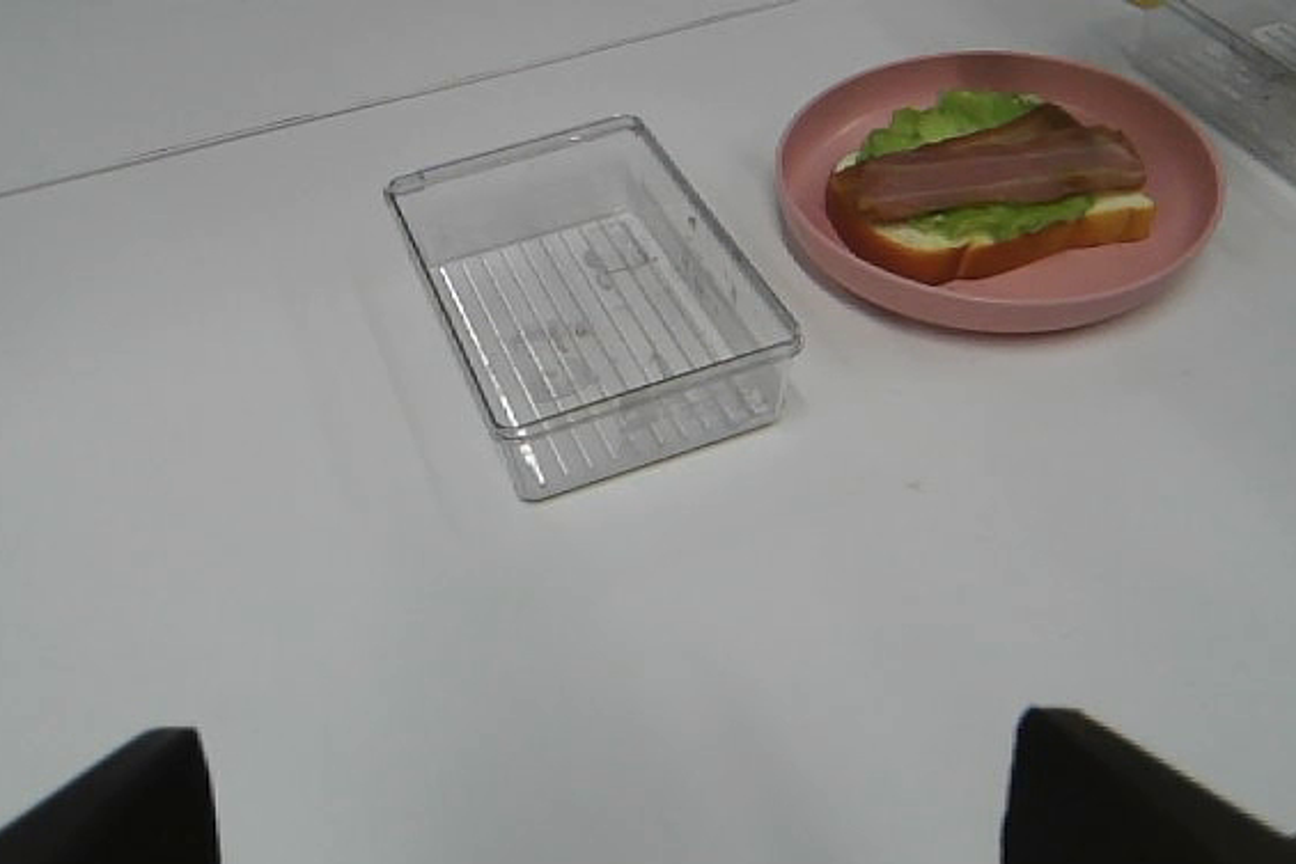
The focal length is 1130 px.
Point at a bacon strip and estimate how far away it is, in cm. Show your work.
Location: (1044, 159)
Opposite edges: (836, 183), (1127, 142)
Span in pixels = √((1127 − 836)² + (183 − 142)²) = 294 px
Physical span ≈ 14.2 cm
Depth = focal length × physical span / span in pixels = 1130 × 14.2 / 294 = 54.6 cm
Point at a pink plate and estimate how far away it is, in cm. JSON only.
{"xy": [1090, 285], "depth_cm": 53.1}
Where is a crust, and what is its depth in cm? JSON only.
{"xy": [1109, 223], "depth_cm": 53.9}
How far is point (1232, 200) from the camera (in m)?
0.57
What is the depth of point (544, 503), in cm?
47.2
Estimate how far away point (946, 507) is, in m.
0.46
